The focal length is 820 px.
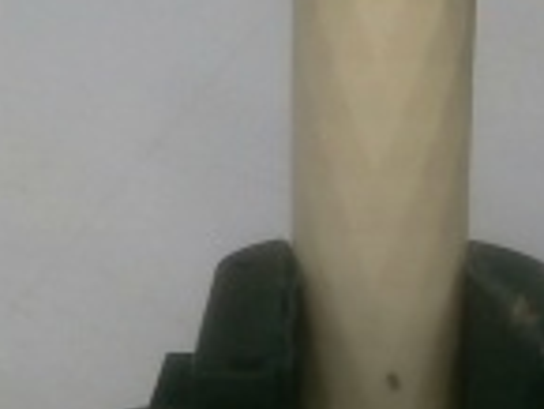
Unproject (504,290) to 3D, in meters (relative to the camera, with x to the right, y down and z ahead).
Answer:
(0.026, 0.009, 0.088)

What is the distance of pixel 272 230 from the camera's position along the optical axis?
24.4cm

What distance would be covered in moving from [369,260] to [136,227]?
0.162 m

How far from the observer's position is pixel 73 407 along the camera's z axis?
205mm

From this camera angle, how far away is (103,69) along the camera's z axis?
0.971 feet

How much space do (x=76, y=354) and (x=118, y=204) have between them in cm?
5.4

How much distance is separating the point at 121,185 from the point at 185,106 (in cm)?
4.0

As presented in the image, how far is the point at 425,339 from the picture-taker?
0.092 meters

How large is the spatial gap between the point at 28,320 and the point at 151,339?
3.5 cm

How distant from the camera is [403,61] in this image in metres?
0.092

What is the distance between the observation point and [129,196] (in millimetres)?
254

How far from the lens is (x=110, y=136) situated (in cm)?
27.3

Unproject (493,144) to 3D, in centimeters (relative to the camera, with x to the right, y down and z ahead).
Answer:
(7.3, -1.9, 26.7)

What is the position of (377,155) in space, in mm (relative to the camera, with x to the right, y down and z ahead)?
(12, -5, 92)

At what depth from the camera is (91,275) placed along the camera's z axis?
0.767 feet

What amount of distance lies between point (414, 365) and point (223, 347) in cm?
2.4

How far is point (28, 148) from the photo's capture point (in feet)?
0.886
